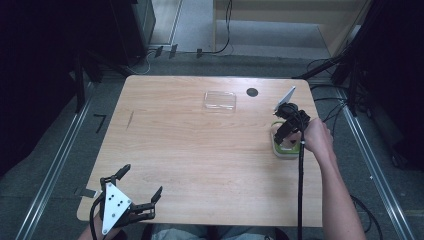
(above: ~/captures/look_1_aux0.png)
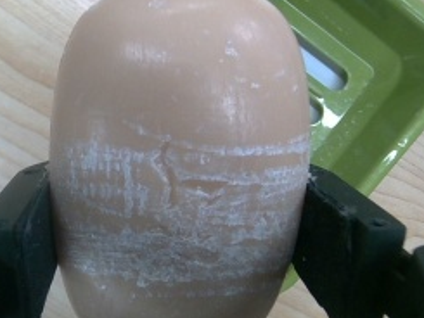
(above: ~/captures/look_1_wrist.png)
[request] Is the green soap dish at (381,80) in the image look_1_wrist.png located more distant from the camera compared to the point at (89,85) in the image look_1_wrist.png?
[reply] yes
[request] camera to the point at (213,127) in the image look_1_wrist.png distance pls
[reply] 0.067 meters
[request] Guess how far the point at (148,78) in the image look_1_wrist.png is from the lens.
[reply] 0.063 meters
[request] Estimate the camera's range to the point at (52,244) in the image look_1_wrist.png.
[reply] 0.078 meters
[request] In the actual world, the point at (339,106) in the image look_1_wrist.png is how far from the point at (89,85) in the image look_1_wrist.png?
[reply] 0.138 meters
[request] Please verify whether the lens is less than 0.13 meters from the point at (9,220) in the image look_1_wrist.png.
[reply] yes
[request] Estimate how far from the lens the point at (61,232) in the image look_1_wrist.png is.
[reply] 0.077 meters
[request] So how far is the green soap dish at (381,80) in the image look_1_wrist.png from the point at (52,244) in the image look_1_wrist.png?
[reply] 0.154 meters
